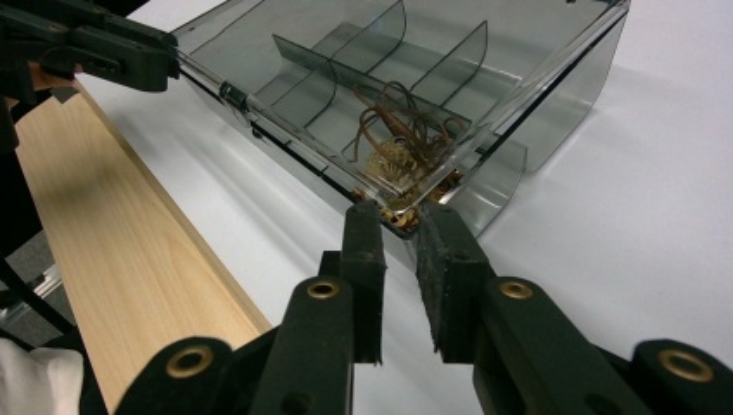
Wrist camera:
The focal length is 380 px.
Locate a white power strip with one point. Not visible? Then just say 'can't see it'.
can't see it
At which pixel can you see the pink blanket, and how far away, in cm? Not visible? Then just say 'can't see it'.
can't see it
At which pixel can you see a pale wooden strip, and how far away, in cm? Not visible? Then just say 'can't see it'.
<111, 225>, 25.6 cm
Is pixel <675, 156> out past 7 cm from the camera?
yes
